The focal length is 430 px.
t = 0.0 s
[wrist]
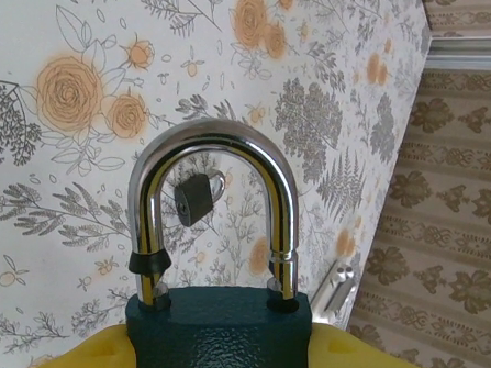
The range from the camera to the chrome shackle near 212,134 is 8.0 cm.
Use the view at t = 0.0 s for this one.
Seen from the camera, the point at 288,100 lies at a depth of 41.6 cm.
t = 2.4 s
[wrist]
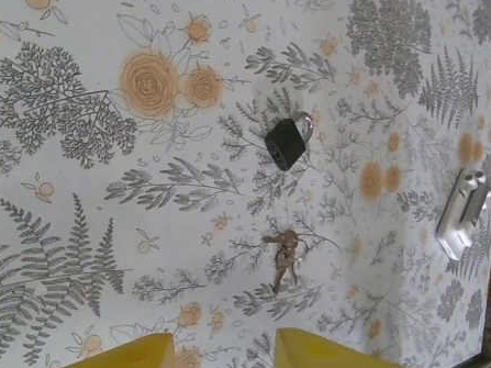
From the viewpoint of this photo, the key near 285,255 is 36.5 cm away.
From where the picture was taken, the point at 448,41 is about 52.6 cm away.
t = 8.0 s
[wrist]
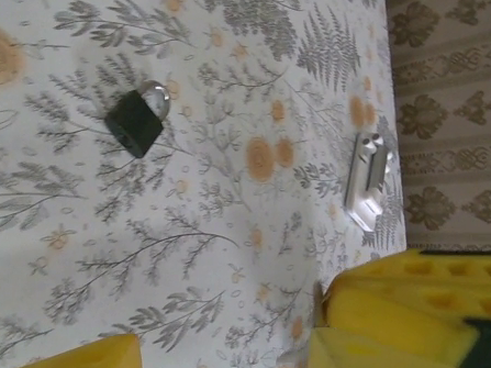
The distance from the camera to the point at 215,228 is 32.2 cm.
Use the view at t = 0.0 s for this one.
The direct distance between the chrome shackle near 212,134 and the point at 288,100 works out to 34.6 cm.
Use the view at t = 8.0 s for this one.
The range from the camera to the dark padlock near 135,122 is 25.3 cm.
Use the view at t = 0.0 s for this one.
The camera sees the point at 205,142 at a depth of 8.0 cm.
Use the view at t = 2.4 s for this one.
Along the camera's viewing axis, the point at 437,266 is 55.5 cm out.
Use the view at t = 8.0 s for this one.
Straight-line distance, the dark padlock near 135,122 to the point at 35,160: 6.2 cm.
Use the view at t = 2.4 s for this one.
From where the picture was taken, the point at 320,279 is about 39.9 cm away.
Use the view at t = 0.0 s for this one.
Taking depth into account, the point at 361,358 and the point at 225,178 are 27.3 cm apart.
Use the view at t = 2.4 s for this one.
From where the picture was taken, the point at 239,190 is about 32.7 cm away.
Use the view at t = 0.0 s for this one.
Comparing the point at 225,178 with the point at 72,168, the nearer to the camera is the point at 72,168.
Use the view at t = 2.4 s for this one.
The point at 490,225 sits 65.9 cm from the camera.
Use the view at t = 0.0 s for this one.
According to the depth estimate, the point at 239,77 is 34.7 cm from the camera.
